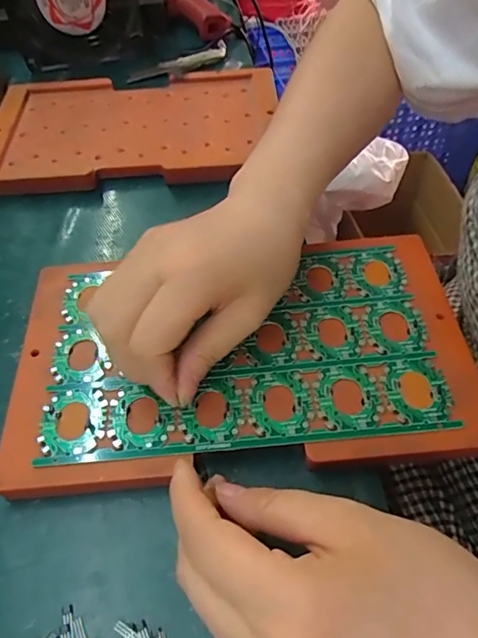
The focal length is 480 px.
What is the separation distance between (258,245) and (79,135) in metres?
0.242

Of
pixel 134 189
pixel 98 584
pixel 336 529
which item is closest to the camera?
pixel 336 529

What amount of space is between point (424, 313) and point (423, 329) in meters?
0.012

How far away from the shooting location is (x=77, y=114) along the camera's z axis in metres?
0.412

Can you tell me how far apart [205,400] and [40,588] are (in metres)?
0.108

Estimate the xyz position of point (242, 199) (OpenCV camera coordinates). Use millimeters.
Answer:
(2, -63, 254)

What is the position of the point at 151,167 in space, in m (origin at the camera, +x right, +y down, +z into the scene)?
(-0.067, -0.117, 0.371)

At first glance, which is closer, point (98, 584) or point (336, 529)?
point (336, 529)

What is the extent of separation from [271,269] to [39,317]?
5.61 inches

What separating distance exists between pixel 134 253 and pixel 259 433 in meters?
0.104

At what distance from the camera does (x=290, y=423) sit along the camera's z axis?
23.3 centimetres

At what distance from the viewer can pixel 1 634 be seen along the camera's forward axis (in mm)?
199

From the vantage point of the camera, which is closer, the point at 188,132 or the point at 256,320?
the point at 256,320

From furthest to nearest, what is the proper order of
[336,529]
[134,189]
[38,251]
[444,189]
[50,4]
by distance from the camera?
[444,189]
[50,4]
[134,189]
[38,251]
[336,529]

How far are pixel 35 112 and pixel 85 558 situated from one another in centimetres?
36.5

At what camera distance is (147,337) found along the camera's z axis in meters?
0.207

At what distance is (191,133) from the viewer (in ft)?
1.281

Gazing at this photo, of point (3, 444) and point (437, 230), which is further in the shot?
point (437, 230)

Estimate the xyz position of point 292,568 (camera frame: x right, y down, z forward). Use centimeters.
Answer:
(1.7, 7.8, 15.0)

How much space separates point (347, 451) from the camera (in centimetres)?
22.5

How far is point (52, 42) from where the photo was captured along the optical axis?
469mm

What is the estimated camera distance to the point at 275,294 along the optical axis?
241 mm

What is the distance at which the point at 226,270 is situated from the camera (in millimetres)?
212
